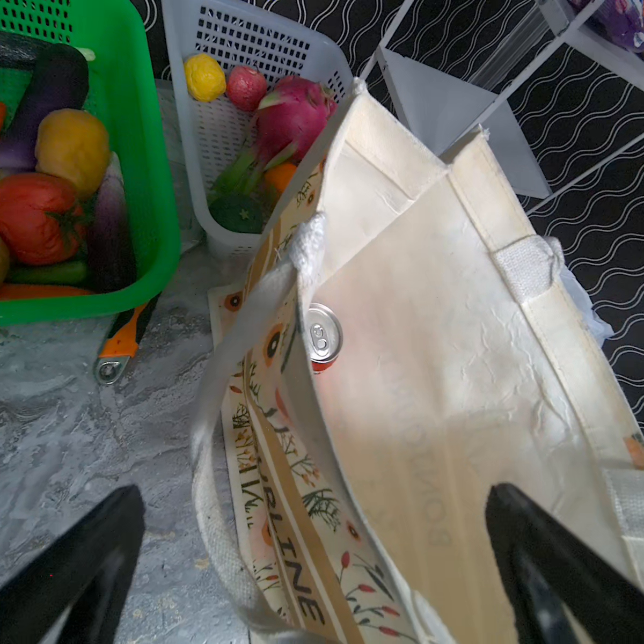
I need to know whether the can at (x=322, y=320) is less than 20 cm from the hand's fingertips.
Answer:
Nope.
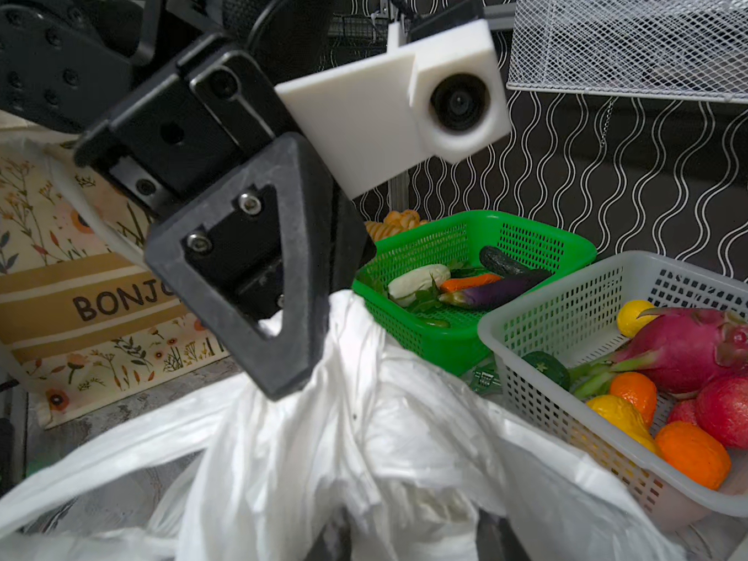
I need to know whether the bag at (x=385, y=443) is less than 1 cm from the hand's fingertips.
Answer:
Nope.
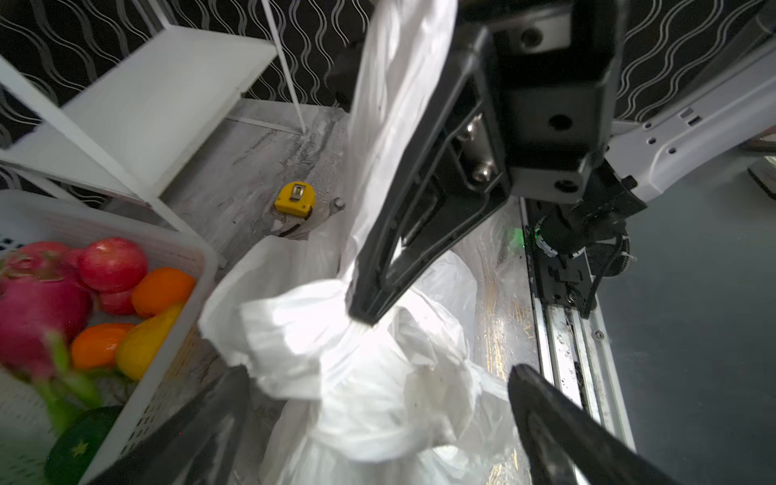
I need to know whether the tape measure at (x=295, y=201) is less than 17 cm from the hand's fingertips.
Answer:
Nope.
